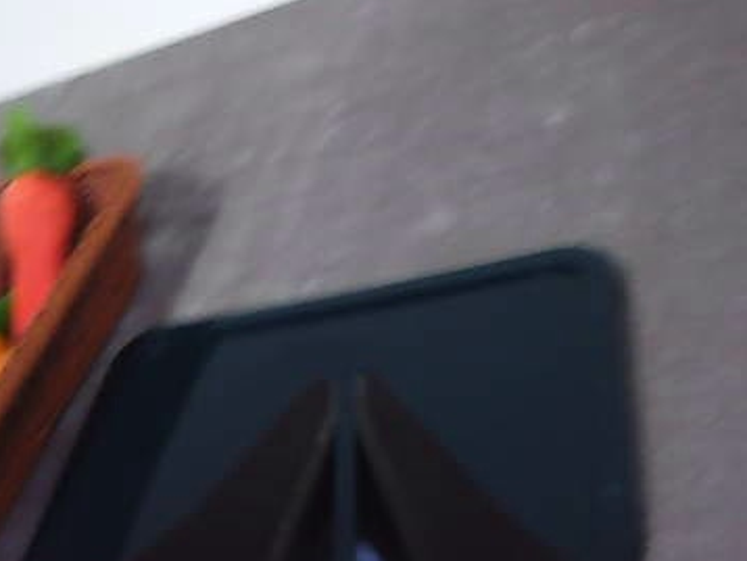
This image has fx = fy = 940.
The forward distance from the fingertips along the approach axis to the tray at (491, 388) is 21.9cm.
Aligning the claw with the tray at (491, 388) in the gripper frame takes 6.1cm to the right and 14.6cm down.
